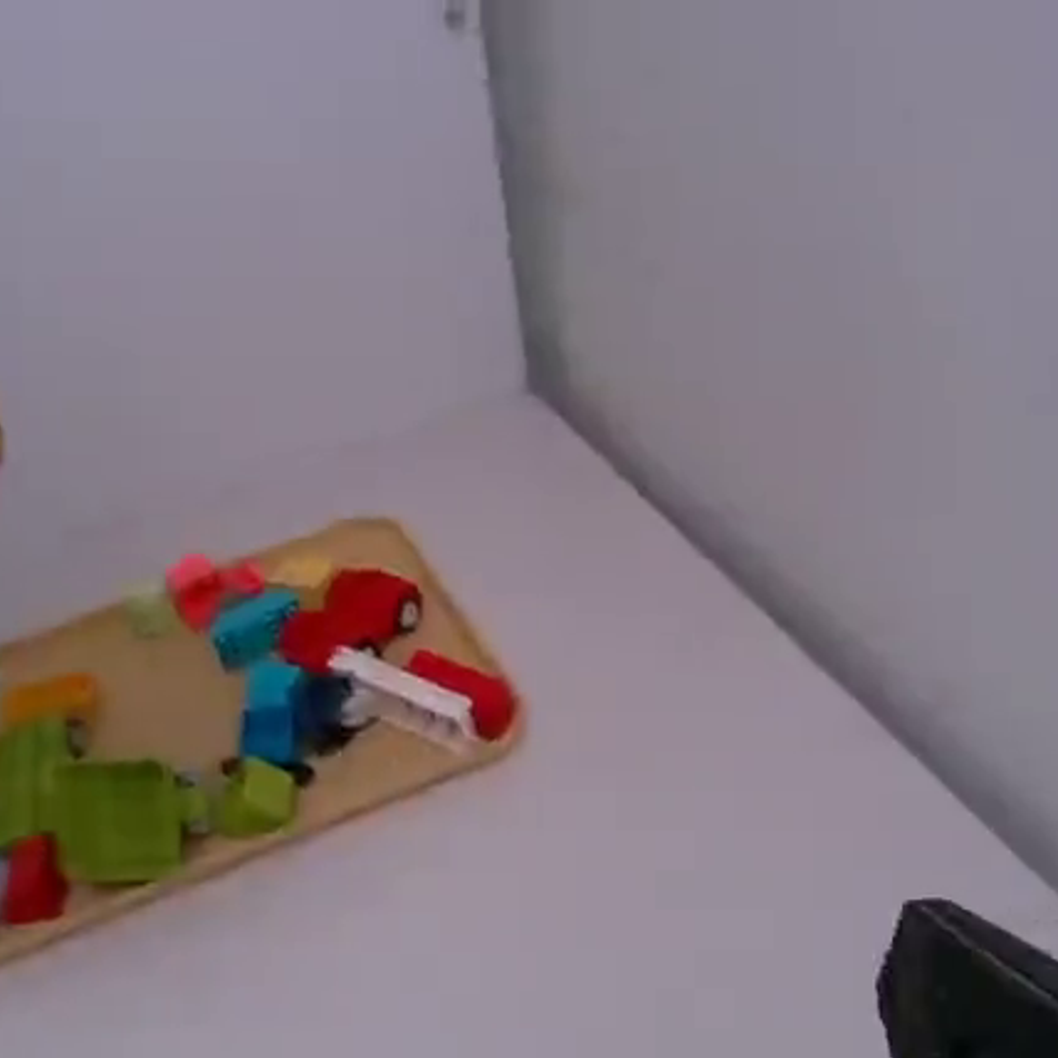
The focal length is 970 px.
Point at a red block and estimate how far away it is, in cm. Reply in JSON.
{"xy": [35, 883], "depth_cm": 50.9}
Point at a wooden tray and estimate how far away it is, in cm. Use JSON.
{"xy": [174, 705], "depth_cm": 63.1}
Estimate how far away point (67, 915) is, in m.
0.512
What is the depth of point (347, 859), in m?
0.519
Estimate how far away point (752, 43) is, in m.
0.486
